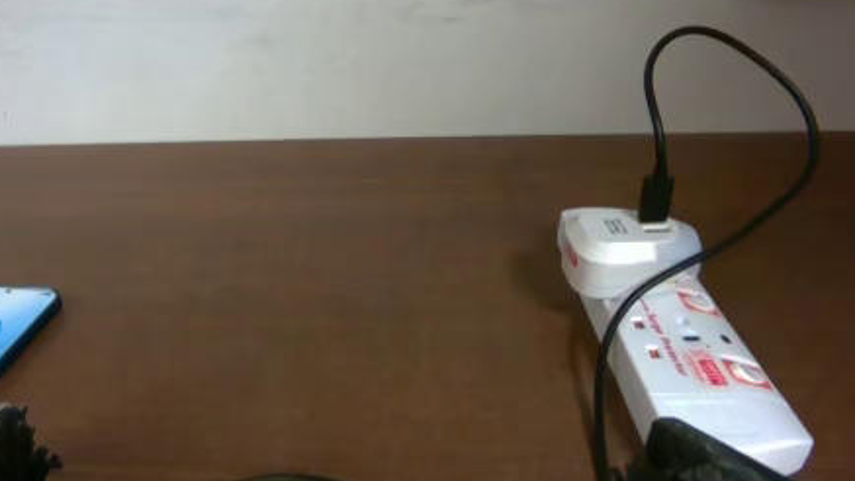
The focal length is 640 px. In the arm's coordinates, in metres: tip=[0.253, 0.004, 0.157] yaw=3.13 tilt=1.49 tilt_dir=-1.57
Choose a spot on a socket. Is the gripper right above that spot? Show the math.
Socket: at (683, 349)
Where the gripper would land: below the picture
Offset right in the picture ≈ 0.162 m
Offset up in the picture ≈ 0.177 m
Picture right, in the arm's axes = (cos(yaw), sin(yaw)) = (cos(3.13), sin(3.13)) = (-1.000, 0.012)
Picture up, in the arm's axes = (-sin(yaw), cos(yaw)) = (-0.012, -1.000)
Move = offset right × picture right + offset up × picture up = 0.162 × (-1.000, 0.012) + 0.177 × (-0.012, -1.000) = (-0.164, -0.175) m
New position = tip + move = (0.253, 0.004) + (-0.164, -0.175) = (0.089, -0.171) m
Distance to move = √((-0.164)² + (-0.175)²) = 0.240 m
Lined up (within 0.02 m)? 0.240 ≥ 0.02, so no
